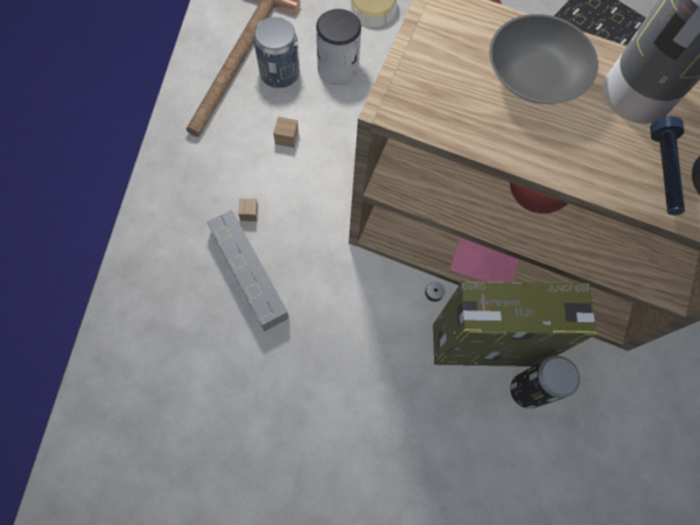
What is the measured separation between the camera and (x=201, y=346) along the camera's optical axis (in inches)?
34.21

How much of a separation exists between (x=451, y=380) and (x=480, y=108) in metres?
0.42

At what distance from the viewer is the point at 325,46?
949mm

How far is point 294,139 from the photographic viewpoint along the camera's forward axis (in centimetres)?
97.5

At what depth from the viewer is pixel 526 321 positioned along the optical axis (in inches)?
26.70

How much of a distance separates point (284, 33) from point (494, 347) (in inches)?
23.38

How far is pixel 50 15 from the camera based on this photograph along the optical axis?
1.85m

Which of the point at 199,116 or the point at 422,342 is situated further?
the point at 199,116

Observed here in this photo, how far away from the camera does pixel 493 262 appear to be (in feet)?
2.99

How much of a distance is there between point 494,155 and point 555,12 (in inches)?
26.44

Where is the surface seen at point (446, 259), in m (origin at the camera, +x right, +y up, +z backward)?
(0.151, 0.005, -0.912)

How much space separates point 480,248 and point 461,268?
0.151 feet

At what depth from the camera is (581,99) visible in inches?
24.61

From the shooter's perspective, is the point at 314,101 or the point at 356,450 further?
the point at 314,101

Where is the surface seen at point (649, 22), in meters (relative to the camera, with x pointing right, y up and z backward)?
(0.275, 0.221, -0.537)

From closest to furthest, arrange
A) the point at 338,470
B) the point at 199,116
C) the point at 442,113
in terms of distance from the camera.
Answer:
the point at 442,113, the point at 338,470, the point at 199,116

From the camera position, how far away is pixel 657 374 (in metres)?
0.88

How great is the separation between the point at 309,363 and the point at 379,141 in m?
0.35

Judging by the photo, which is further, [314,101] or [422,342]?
[314,101]

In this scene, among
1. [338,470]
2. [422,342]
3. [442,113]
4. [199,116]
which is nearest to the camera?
[442,113]

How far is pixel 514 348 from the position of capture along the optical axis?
2.474ft

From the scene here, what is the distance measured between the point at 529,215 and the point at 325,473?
0.45 metres

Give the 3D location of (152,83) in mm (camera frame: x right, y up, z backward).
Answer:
(-599, 543, -1776)
